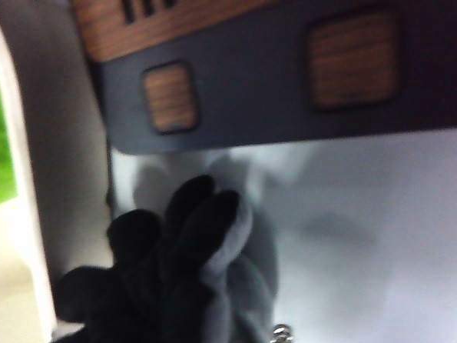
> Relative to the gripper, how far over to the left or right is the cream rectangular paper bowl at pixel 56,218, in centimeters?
Around 3.9 cm left.
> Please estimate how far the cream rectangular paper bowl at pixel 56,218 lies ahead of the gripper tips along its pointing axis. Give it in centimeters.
2.1 cm or so.
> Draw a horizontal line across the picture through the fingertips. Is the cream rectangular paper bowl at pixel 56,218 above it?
Yes.
